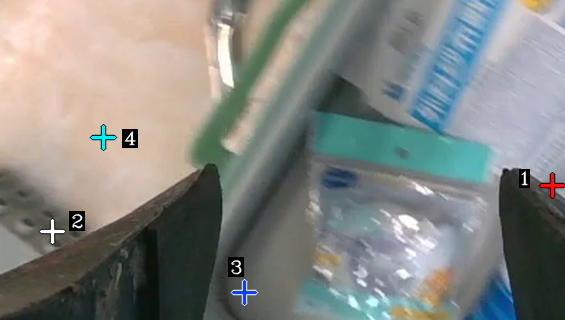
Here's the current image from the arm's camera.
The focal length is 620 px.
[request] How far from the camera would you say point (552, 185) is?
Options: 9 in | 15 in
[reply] 9 in
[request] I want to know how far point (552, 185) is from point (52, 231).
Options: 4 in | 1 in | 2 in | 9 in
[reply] 9 in
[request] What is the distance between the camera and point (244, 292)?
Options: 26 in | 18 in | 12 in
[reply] 12 in
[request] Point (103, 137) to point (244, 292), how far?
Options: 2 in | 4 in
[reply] 4 in
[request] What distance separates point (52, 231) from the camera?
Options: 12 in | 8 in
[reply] 12 in
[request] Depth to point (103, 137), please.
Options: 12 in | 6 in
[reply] 12 in
